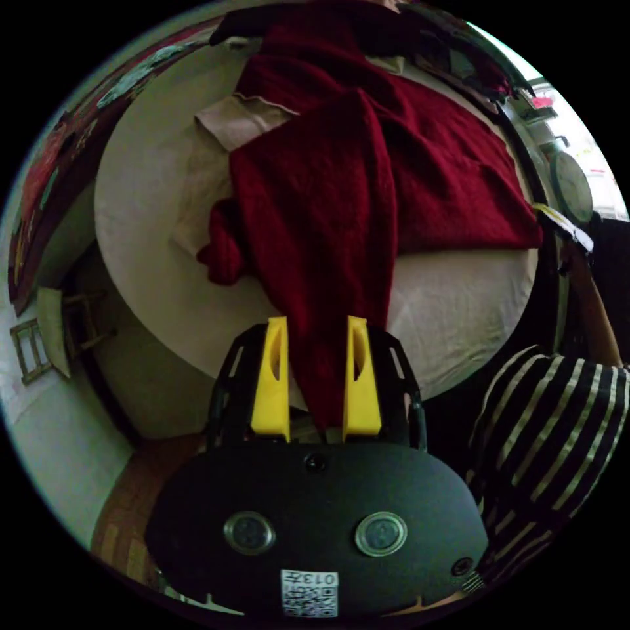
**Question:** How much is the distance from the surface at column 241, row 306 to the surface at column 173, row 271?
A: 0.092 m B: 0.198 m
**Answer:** A: 0.092 m

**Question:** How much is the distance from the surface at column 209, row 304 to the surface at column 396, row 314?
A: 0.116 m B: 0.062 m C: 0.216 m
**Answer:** C: 0.216 m

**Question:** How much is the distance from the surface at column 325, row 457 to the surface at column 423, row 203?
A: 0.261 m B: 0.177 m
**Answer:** A: 0.261 m

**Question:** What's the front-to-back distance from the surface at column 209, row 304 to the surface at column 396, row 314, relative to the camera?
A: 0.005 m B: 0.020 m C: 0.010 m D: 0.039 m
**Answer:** D: 0.039 m

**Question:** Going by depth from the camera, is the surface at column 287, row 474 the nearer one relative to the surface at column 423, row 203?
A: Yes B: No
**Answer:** A: Yes

